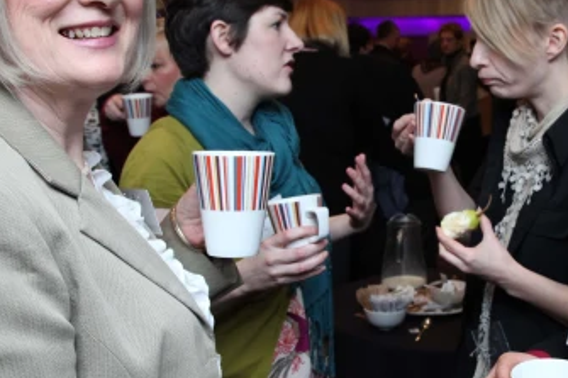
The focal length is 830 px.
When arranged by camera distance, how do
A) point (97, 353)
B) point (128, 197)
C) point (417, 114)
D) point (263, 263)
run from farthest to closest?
point (417, 114)
point (263, 263)
point (128, 197)
point (97, 353)

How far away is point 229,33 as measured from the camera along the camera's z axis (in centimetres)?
196

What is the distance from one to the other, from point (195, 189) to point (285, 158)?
0.47m

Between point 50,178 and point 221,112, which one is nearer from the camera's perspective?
point 50,178

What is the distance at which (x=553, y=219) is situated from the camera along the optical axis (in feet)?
5.70

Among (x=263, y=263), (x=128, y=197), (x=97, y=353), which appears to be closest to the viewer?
(x=97, y=353)

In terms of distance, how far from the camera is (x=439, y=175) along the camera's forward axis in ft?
7.00

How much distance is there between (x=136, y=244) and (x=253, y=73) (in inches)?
40.3

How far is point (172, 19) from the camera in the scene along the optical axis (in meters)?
2.04

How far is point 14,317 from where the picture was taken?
82cm

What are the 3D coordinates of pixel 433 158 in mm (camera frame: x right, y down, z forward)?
(366, -75, 2003)

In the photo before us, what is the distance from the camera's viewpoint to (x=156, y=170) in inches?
74.1

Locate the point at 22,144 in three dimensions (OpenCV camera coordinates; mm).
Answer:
(-274, -46, 935)

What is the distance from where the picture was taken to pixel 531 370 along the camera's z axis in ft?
3.90

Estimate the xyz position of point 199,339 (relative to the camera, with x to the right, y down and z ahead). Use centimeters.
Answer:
(-10, 18, 103)

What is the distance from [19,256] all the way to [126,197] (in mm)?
532

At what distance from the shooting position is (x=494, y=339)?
181 cm

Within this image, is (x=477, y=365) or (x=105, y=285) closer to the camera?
(x=105, y=285)

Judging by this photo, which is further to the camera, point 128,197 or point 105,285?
point 128,197

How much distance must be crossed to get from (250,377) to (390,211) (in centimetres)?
295

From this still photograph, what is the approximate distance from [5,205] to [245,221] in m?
0.73

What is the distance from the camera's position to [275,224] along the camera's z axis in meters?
1.72

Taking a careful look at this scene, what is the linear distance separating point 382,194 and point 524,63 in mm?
2845
